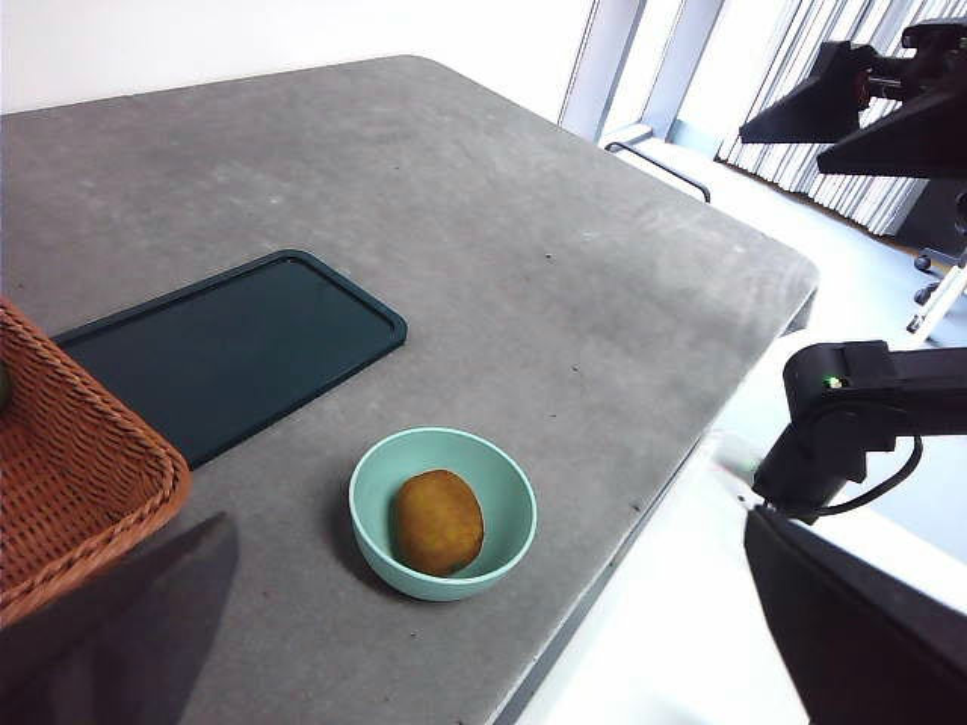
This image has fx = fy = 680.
How far does the hand need to go straight ahead to be even with the orange-brown fruit? Approximately 0.268 m
What's the depth to the brown wicker basket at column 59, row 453? Approximately 0.426 m
hmm, the orange-brown fruit... left of my hand or right? Left
Find the left/right offset of the brown wicker basket relative to the tips of the gripper. 0.270 m to the left
